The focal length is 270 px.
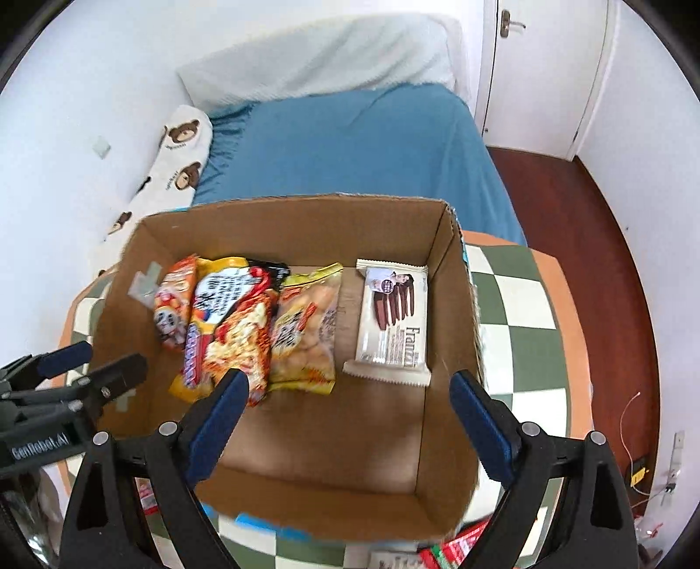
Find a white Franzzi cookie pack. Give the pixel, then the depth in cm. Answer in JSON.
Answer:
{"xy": [394, 320], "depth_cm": 24.6}

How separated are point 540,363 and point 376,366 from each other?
18.8 cm

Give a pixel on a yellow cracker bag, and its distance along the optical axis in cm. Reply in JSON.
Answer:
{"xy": [306, 328], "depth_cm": 24.4}

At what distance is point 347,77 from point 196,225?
127.5cm

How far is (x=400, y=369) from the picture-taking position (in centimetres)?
23.3

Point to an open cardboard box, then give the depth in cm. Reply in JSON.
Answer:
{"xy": [306, 223], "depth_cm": 23.9}

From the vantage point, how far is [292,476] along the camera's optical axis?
213 mm

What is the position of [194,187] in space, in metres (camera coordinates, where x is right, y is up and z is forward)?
(-0.640, 0.460, 0.924)

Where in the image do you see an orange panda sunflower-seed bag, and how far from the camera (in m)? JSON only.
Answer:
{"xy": [173, 302], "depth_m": 0.252}

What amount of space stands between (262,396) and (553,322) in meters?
0.339

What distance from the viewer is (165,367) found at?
0.247 metres

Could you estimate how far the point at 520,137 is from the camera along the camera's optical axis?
129.6 cm

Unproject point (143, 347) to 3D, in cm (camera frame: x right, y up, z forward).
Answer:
(-22.4, -5.3, 22.9)

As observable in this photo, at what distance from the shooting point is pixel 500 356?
24.7 centimetres

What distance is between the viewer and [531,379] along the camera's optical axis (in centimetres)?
23.1

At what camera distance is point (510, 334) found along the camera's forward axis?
257 millimetres

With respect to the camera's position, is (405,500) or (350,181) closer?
(405,500)

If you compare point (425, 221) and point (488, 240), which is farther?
point (488, 240)

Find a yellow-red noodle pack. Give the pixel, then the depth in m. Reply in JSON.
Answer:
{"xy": [228, 324], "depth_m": 0.243}

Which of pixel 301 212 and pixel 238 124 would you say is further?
pixel 238 124

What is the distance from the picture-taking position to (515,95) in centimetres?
102.7

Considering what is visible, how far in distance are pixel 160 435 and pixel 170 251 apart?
0.290 meters
